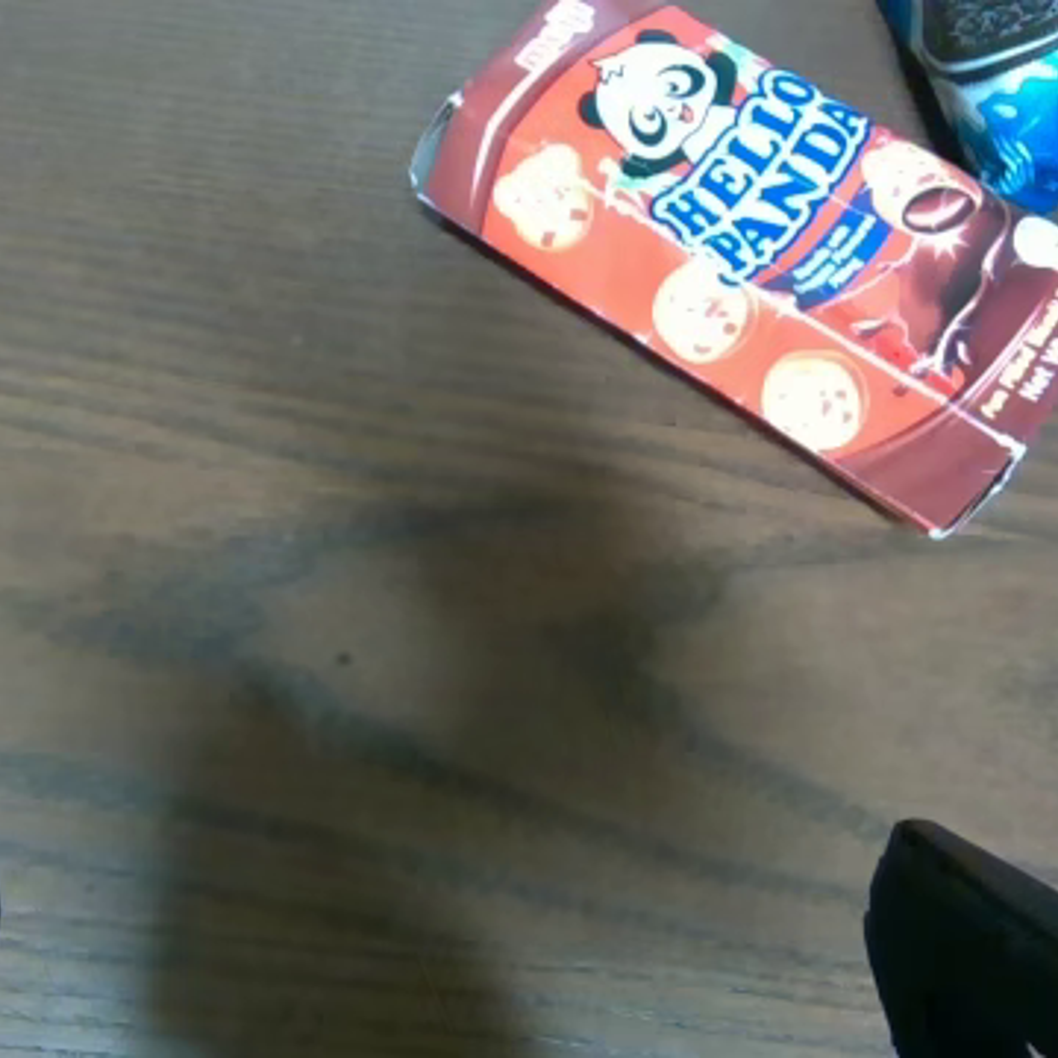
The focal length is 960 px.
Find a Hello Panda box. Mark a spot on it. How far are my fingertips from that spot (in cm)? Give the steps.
Where the fingertips would meet: pixel (416, 870), depth: about 9.5 cm
Hello Panda box: pixel (812, 265), depth: about 19.7 cm
Forward = object depth - fingertip depth = 19.7 - 9.5 = 10.2 cm
Right of the fingertips: about 8.1 cm
Down from the fingertips: about -8.9 cm
Total distance = sqrt(forward^2 + right^2 + down^2) = sqrt(10.2^2 + 8.1^2 + (-8.9)^2) = 15.8 cm
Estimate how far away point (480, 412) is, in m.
0.225
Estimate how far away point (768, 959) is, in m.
0.184
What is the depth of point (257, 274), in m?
0.236
